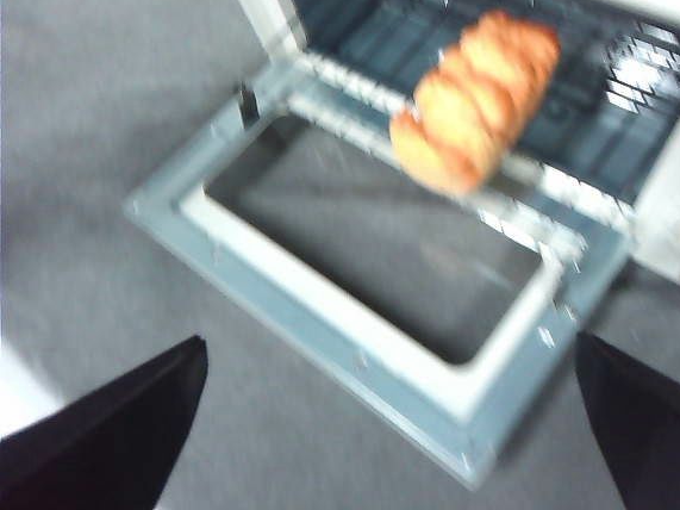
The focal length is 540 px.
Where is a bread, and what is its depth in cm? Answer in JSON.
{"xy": [478, 99], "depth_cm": 26.8}
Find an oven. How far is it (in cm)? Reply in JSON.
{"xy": [441, 306], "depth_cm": 35.2}
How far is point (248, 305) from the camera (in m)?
0.342
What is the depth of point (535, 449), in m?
0.306
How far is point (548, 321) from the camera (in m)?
0.312
